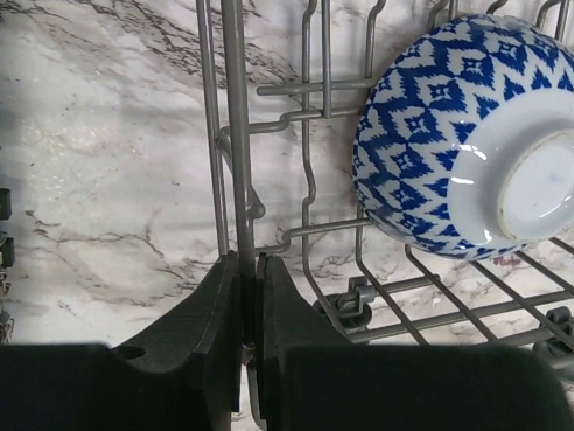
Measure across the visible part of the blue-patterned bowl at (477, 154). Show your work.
Physical span ≈ 10.2 cm
Edge pixels: (478, 15), (478, 258)
Span in pixels = 258 − 15 = 243 px
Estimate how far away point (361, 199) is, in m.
0.209
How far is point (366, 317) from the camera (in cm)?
22.4
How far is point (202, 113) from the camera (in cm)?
20.3
